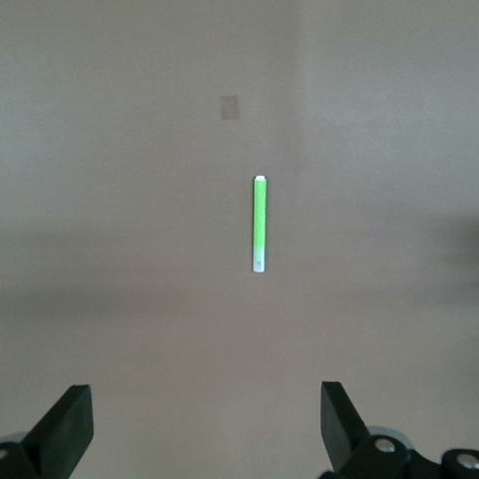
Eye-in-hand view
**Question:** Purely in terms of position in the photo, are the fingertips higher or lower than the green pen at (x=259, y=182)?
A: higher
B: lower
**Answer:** B

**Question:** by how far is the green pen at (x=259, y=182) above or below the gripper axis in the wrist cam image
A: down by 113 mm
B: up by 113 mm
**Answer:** B

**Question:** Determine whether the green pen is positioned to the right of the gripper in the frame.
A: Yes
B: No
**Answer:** A

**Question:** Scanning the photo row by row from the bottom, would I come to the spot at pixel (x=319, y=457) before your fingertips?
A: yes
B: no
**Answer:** A

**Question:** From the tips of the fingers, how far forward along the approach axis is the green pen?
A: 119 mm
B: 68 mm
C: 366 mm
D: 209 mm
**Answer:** C

